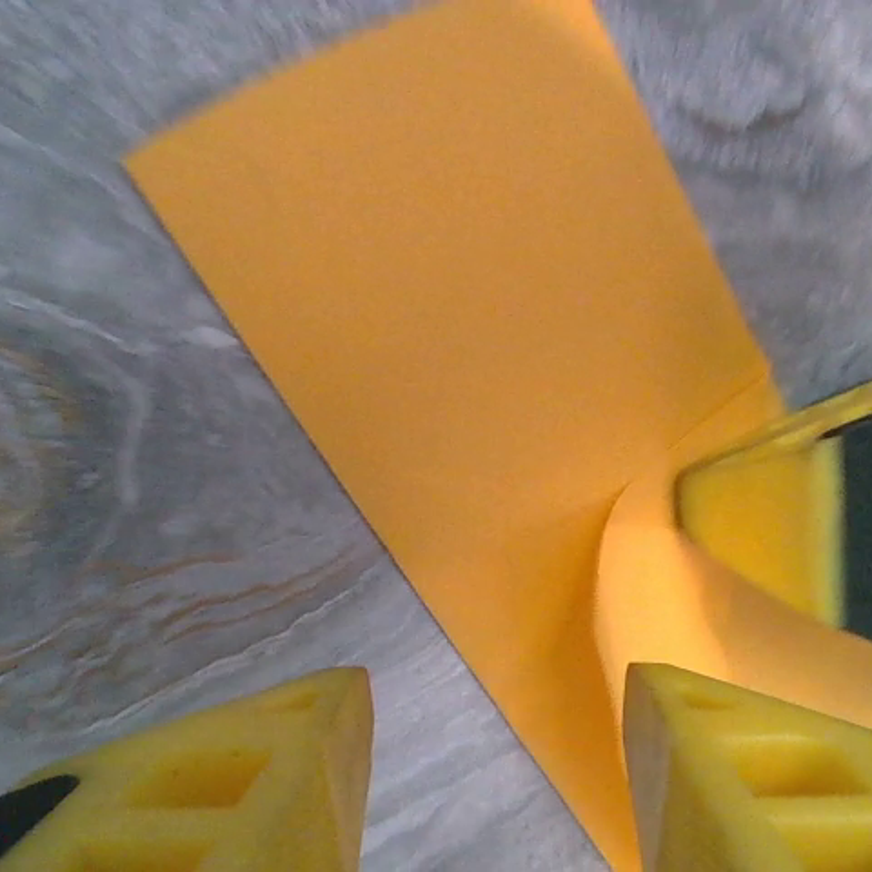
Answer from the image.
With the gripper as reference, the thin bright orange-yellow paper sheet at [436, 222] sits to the left.
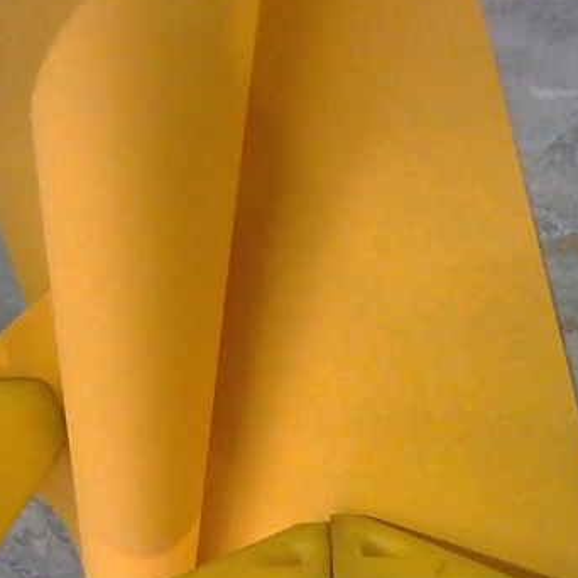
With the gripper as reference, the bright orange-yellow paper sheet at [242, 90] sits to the left.
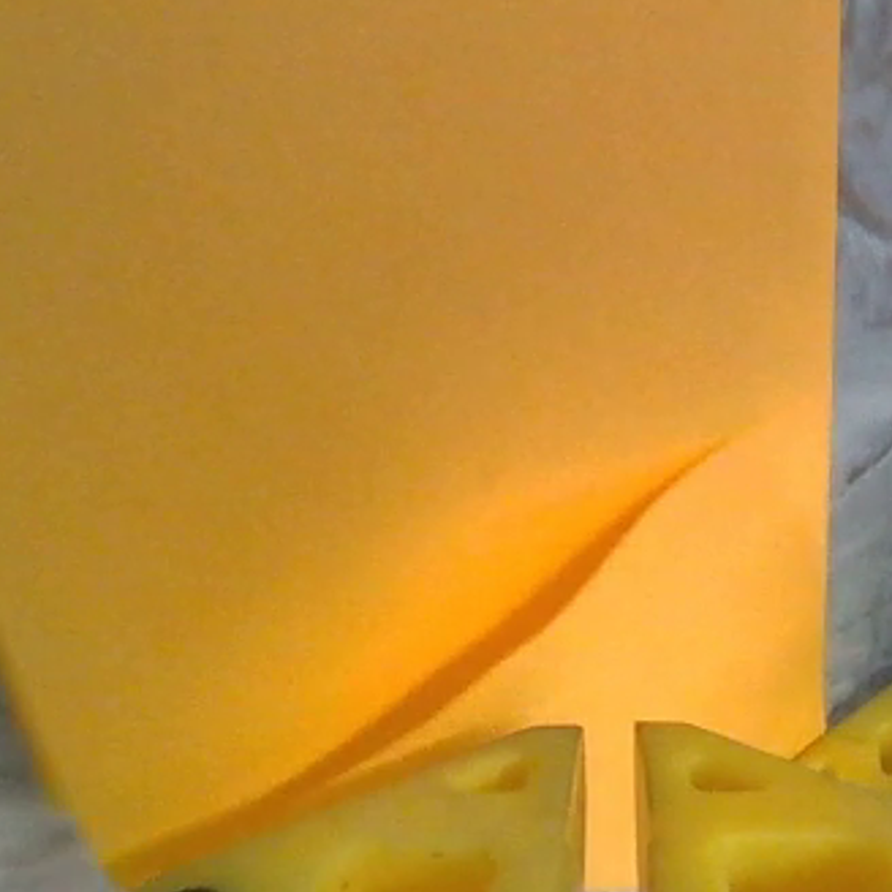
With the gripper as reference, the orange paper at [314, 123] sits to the left.
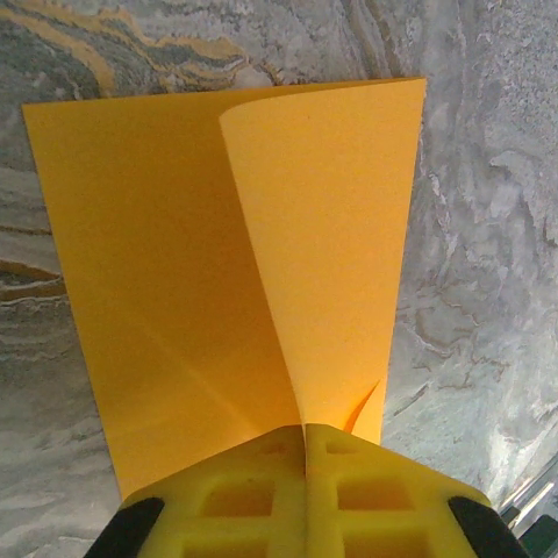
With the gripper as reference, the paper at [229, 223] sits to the left.
